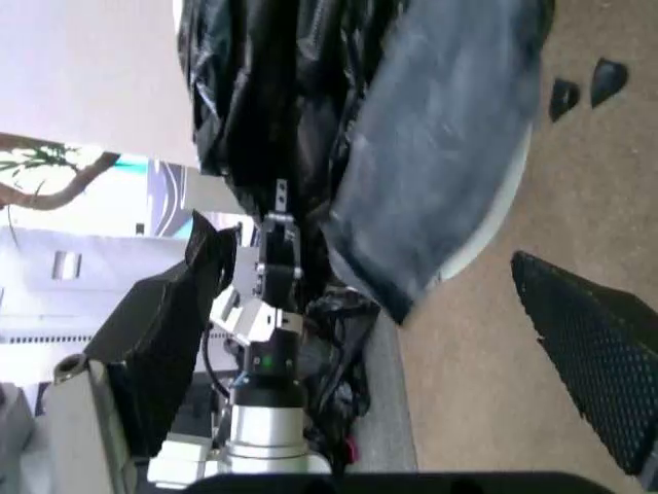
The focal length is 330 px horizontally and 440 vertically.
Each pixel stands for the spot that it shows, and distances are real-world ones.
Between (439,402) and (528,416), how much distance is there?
0.627ft

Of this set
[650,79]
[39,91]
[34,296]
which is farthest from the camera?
[34,296]

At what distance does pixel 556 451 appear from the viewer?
477mm

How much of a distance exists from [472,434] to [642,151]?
418mm

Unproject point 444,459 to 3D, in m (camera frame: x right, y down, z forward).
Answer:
(0.237, 0.315, 0.658)

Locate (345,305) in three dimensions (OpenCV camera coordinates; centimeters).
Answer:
(5.4, 11.4, 90.6)

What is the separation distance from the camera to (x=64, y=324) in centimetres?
102.9

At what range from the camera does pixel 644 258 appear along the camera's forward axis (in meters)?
0.405

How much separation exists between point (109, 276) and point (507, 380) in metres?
1.178

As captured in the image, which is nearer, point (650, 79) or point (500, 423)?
point (650, 79)

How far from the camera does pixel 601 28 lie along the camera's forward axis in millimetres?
461

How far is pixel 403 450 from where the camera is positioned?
763 mm

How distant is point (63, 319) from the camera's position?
103.0cm

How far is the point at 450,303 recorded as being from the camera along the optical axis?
26.77 inches

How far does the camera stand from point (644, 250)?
40.5cm

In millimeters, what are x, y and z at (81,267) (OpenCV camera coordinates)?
(-802, 44, 1080)

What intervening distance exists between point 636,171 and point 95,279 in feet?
4.423

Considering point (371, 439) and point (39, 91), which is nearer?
point (39, 91)

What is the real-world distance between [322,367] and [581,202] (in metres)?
0.648

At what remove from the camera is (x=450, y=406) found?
0.656 metres

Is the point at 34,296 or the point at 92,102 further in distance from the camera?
the point at 34,296

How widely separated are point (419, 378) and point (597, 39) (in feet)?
1.789

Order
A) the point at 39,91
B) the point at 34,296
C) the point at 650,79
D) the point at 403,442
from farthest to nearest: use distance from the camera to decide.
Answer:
the point at 34,296 → the point at 403,442 → the point at 39,91 → the point at 650,79
